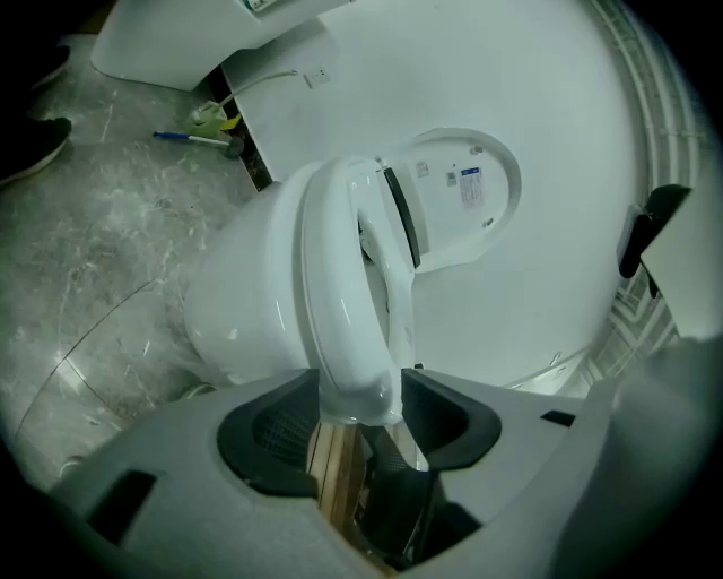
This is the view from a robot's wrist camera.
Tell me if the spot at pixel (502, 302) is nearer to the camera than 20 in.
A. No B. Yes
A
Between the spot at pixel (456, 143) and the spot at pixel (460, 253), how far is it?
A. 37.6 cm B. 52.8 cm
A
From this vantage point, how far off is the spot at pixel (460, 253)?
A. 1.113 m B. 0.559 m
B
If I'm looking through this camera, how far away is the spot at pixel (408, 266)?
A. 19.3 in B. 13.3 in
A
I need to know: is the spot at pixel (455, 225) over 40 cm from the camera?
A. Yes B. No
A
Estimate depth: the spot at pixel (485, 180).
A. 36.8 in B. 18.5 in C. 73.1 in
B
